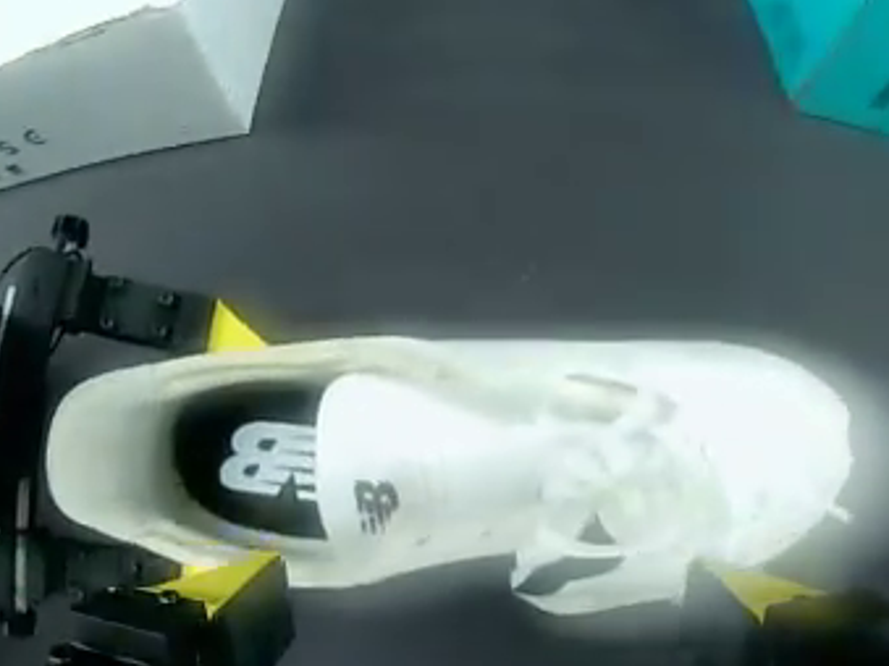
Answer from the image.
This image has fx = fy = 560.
To fit around the tongue, the fingers should spread 6.4 centimetres.
The camera sees the sneaker at a depth of 16.3 centimetres.
Of the insole located at column 245, row 441 and the tongue, the one farther from the camera is the insole.
The span of the sneaker from edge to edge is 6.7 centimetres.
